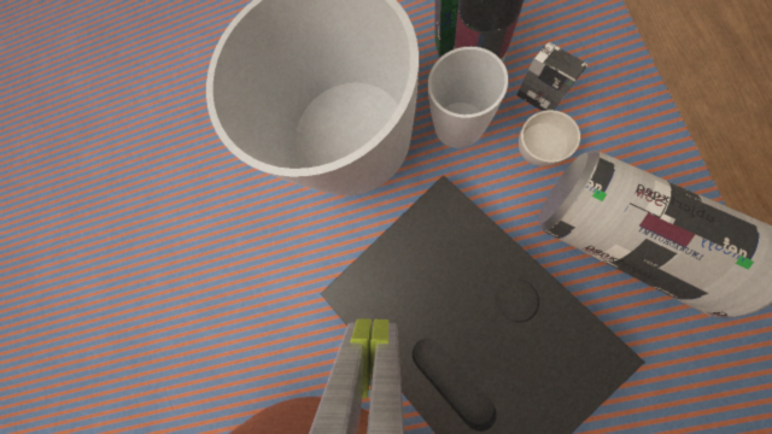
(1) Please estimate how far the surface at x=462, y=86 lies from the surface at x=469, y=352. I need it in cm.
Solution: ~22 cm.
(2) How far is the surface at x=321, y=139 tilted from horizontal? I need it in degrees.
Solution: ~0°.
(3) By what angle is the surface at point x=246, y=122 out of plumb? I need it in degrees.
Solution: ~6°.
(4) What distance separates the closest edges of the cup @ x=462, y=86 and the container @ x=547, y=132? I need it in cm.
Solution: ~3 cm.
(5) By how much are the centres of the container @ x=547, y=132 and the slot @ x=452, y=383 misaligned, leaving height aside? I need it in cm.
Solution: ~21 cm.
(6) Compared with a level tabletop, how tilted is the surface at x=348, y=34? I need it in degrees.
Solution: ~83°.
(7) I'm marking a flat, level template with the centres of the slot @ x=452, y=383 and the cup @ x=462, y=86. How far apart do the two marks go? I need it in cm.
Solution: ~21 cm.
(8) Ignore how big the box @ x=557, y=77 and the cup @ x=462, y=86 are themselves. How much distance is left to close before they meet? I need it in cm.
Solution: ~3 cm.
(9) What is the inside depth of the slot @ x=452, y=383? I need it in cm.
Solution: ~1 cm.
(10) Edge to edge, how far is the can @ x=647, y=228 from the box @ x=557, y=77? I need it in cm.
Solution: ~5 cm.
